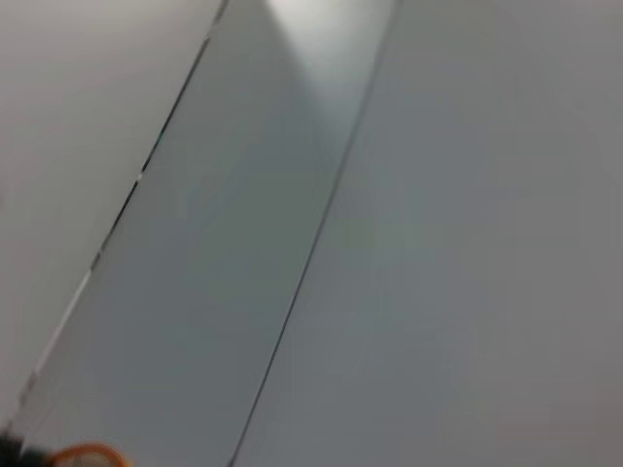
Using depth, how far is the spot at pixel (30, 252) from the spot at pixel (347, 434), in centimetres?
~55.1 centimetres
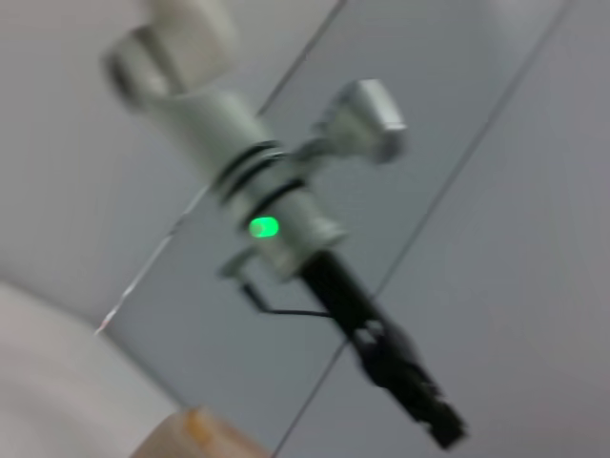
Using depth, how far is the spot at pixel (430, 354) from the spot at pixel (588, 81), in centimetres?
~39.8 centimetres
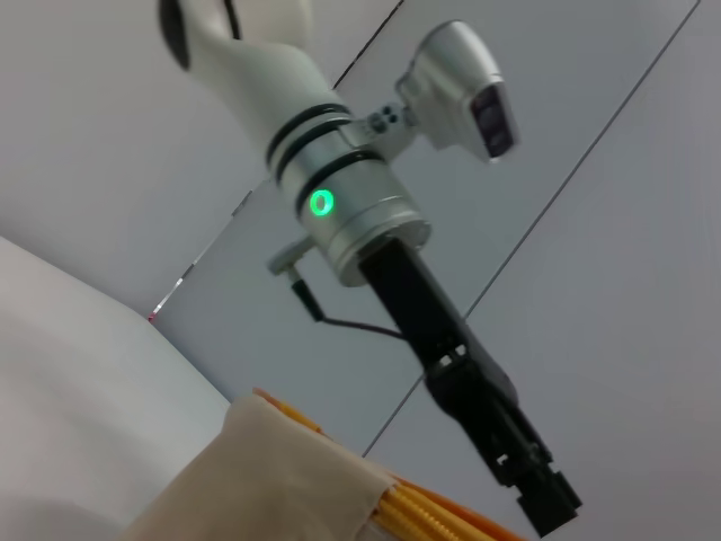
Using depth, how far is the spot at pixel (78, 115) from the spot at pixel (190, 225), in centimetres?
~20.5 centimetres
